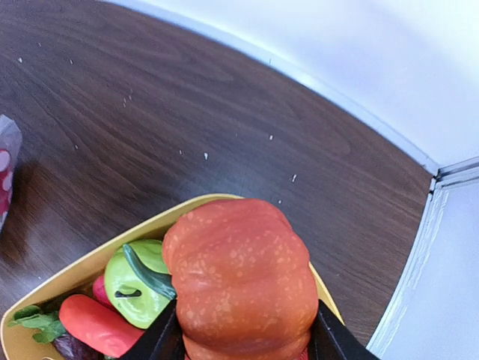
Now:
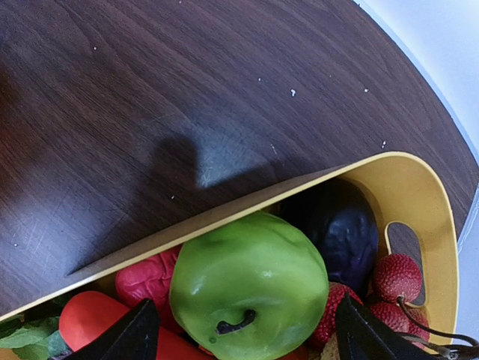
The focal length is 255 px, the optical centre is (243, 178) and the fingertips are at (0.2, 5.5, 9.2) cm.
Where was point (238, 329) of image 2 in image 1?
[127, 297]
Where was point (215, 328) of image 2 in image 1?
[114, 294]
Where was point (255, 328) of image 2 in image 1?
[141, 300]
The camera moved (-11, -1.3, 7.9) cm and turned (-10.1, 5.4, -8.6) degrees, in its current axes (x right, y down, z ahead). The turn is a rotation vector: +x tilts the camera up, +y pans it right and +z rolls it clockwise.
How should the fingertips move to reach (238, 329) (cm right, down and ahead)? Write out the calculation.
Match in image 1: (127, 297)
Lens distortion: too large to triangulate
Depth by eye: about 8.5 cm
Right of the camera: about -0.2 cm
Down from the camera: about 5.7 cm
From the fingertips = (right, down, depth) - fingertips = (-0.2, 5.7, 8.5) - (0.2, 5.5, 9.2) = (-0.4, 0.2, -0.7) cm
Is that point where the fingertips would close? yes
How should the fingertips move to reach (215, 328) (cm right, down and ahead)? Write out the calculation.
Match in image 1: (114, 294)
Lens distortion: too large to triangulate
Depth by eye: about 8.2 cm
Right of the camera: about -1.0 cm
Down from the camera: about 5.5 cm
From the fingertips = (right, down, depth) - fingertips = (-1.0, 5.5, 8.2) - (0.2, 5.5, 9.2) = (-1.2, 0.0, -1.0) cm
Is that point where the fingertips would close? yes
